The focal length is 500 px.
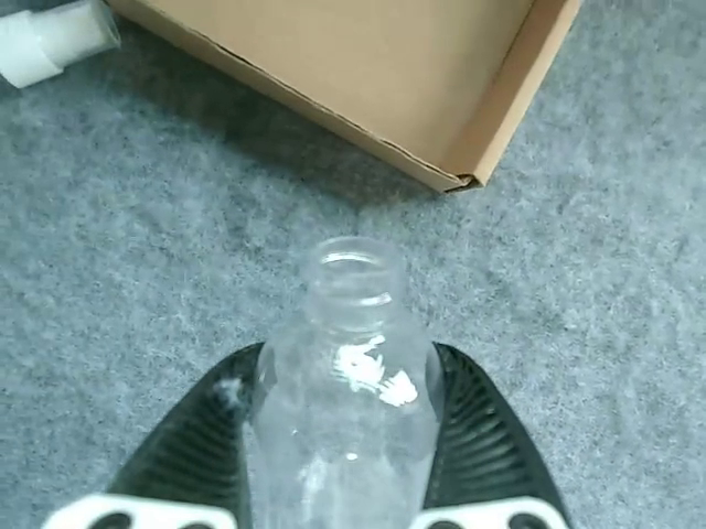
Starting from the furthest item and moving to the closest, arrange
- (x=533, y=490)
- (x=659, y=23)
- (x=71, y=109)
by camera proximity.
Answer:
(x=659, y=23) → (x=71, y=109) → (x=533, y=490)

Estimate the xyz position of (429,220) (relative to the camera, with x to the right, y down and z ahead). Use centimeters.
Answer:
(2.7, -1.9, 20.8)

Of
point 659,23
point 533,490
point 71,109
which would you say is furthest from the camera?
point 659,23

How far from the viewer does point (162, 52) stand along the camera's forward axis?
0.640 ft

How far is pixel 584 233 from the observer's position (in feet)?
0.707

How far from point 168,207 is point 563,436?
7.60 inches

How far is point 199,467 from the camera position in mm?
85

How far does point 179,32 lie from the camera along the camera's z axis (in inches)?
6.65

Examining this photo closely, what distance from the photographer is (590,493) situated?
8.71 inches

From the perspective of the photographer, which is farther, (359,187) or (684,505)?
(684,505)

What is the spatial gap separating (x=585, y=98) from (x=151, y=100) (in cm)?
17.9

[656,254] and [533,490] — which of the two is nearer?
[533,490]

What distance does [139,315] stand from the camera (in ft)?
0.652

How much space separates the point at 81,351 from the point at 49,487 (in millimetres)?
56

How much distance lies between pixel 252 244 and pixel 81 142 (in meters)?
0.076

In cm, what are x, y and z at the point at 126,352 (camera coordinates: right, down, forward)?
(-9.5, 3.5, 19.9)

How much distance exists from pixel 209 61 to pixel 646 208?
0.192 meters

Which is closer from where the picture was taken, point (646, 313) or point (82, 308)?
point (82, 308)

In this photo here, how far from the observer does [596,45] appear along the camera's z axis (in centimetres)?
21.3

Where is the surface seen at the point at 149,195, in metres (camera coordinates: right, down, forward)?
(-0.085, -0.027, 0.197)

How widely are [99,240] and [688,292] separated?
250 mm

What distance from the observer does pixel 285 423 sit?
10.5cm

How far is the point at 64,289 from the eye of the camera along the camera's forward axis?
19.5 cm
